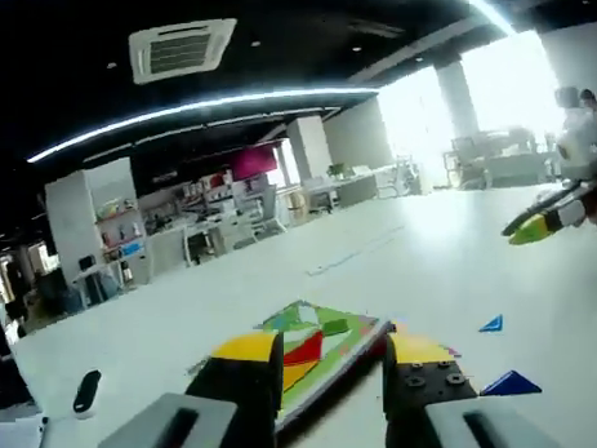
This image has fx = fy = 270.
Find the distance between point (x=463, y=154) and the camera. about 7.7 feet
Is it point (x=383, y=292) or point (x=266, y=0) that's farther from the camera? point (x=266, y=0)
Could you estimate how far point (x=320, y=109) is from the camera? about 17.2 feet
